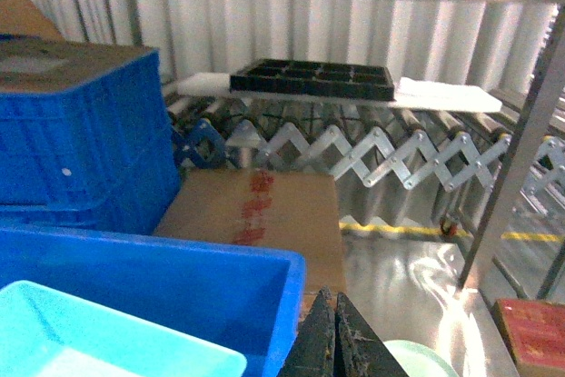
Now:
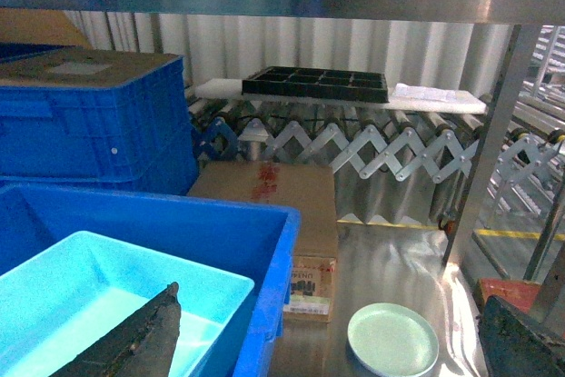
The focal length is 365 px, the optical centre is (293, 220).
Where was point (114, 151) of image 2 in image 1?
[67, 172]
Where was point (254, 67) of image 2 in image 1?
[244, 59]
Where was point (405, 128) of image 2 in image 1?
[415, 130]
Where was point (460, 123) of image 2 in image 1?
[472, 122]
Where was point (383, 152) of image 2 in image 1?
[390, 157]
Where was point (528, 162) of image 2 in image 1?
[550, 167]
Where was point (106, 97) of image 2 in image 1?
[51, 105]
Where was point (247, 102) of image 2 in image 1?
[236, 99]
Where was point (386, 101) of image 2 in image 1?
[391, 99]
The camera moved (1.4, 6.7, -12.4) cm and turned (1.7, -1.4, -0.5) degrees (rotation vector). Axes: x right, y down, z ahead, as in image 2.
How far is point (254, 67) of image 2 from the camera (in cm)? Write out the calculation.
Match in image 1: (244, 59)
Lens distortion: small
With the camera's turn undone = (244, 59) rotated by (-1.7, 1.4, 0.5) degrees = (255, 72)
Disparity in y = 72 − 67 = 5 px, too small to triangulate
Depth ≈ 162.5 cm
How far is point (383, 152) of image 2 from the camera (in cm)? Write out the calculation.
Match in image 1: (390, 157)
Lens distortion: small
With the camera's turn undone = (390, 157) rotated by (-1.7, 1.4, 0.5) degrees = (400, 169)
Disparity in x = 400 − 383 = 17 px
Pixels from centre = 400 − 293 = 107 px
Depth = (focal length × move right − pixels from centre × move ahead) ÷ disparity = (365 × 1.4 − 107 × (-12.4)) ÷ 17 = (511 − (-1326.8)) ÷ 17 = 1837.8 ÷ 17 = 108.1 cm
